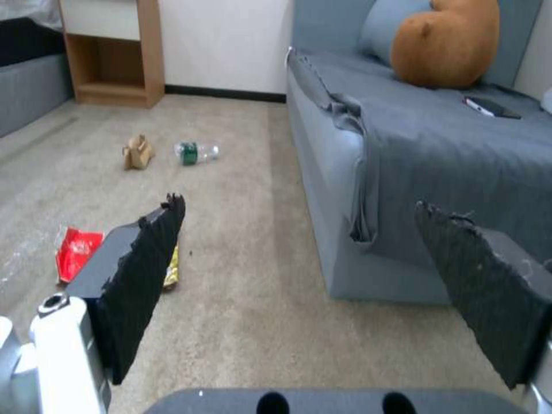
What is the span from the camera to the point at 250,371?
50.6 centimetres

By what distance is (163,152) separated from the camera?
118.5 centimetres

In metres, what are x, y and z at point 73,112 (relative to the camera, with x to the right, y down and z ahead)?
(-1.068, -0.383, 1.461)

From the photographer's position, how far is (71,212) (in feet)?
2.67

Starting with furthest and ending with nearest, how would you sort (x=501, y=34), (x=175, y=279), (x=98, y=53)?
(x=98, y=53), (x=501, y=34), (x=175, y=279)

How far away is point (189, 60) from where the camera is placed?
182.6 cm

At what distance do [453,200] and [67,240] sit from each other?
31.59 inches

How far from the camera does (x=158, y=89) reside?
1753 mm

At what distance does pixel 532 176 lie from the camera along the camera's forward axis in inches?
19.07

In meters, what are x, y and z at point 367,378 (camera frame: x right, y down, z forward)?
(0.166, 0.232, 0.514)

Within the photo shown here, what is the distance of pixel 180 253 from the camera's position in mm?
724

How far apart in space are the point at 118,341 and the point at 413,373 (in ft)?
1.92

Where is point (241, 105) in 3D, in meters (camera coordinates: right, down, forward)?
(-0.227, -0.507, 1.820)

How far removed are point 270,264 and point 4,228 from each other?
70.5 centimetres

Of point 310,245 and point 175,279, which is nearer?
point 175,279

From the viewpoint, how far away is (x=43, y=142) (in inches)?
45.50

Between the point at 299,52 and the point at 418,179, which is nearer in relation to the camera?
the point at 418,179

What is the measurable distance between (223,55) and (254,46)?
8.15 inches

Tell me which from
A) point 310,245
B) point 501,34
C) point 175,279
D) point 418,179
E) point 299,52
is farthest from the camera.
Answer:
point 299,52

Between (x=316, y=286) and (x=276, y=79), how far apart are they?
1.47 meters

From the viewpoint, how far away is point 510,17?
940 mm

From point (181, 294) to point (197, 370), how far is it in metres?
0.16

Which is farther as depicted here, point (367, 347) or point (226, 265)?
point (226, 265)
